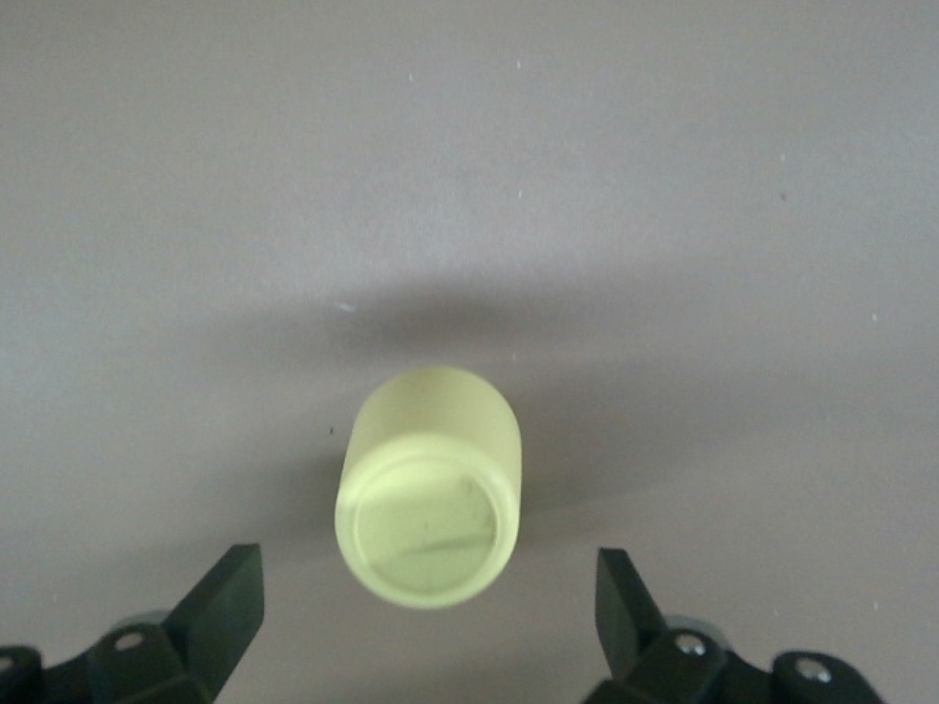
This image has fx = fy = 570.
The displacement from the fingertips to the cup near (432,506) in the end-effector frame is 0.1 inches to the left, 0.5 inches up and 0.4 inches forward.
